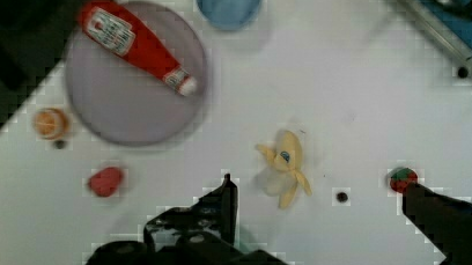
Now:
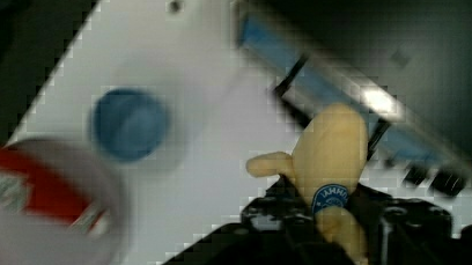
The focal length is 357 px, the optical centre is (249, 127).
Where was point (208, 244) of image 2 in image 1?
on the gripper
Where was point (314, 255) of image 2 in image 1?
on the gripper
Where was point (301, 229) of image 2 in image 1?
on the gripper
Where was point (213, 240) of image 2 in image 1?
on the gripper
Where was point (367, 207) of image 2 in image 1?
on the gripper
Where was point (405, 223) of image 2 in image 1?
on the gripper
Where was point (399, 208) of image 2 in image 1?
on the gripper
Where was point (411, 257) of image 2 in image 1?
on the gripper
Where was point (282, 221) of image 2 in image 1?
on the gripper
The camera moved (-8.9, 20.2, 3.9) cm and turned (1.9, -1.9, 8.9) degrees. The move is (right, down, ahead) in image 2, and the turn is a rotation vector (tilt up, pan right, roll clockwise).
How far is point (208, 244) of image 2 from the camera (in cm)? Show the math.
In image 1: it moves with the camera, so can't triangulate
Depth by eye: about 10.1 cm
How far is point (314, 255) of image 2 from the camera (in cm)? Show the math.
In image 1: it moves with the camera, so can't triangulate
Depth by eye: about 8.7 cm
